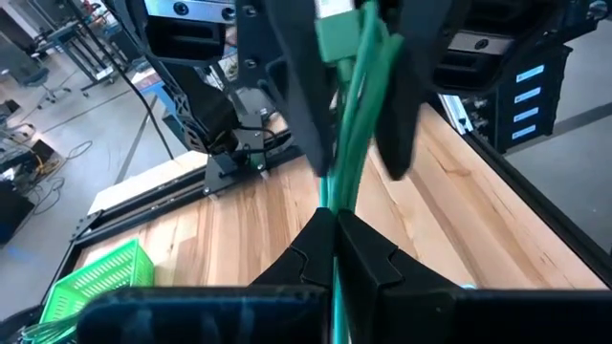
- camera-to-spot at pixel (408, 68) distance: 11.1 centimeters
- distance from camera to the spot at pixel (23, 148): 347.6 centimeters
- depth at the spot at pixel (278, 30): 10.5 centimeters
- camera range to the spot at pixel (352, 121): 10.1 centimeters
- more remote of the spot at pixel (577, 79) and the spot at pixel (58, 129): the spot at pixel (58, 129)
